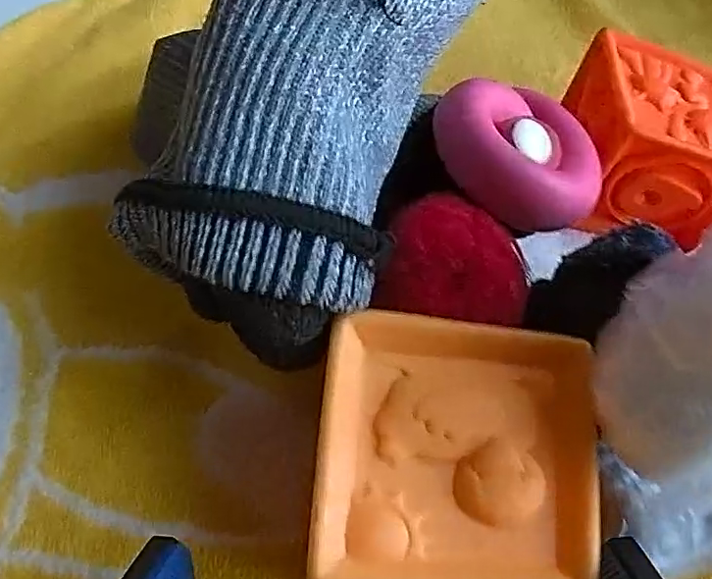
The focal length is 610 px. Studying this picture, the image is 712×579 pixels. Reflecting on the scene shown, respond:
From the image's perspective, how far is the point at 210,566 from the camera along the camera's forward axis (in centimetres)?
13.4

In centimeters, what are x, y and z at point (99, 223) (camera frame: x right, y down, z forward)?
(-8.1, -2.3, 17.8)

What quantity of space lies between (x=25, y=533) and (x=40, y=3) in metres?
0.23

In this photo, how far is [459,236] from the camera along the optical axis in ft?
0.44

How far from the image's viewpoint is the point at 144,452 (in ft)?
0.48

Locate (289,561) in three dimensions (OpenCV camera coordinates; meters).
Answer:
(-0.017, 0.066, 0.137)

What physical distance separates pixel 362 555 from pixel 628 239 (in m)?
0.09

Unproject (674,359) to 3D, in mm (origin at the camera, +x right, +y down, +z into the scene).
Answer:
(53, 10, 91)

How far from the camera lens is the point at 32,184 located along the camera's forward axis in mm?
183

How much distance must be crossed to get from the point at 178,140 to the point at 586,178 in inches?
3.69

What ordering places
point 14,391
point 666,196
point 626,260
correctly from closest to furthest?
point 626,260, point 14,391, point 666,196

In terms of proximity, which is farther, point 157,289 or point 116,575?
point 157,289

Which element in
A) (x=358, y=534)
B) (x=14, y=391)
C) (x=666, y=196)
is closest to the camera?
(x=358, y=534)

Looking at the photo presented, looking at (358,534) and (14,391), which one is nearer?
(358,534)

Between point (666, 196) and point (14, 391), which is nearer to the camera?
point (14, 391)

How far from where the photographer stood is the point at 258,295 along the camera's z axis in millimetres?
107

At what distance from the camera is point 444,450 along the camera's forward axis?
10.6 centimetres

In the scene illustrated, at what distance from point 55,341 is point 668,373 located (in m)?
0.15

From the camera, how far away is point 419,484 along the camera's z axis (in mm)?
103

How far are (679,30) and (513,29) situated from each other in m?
0.11

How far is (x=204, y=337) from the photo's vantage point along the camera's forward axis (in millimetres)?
163

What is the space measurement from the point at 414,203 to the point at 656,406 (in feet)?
0.24

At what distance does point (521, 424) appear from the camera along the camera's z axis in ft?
0.36
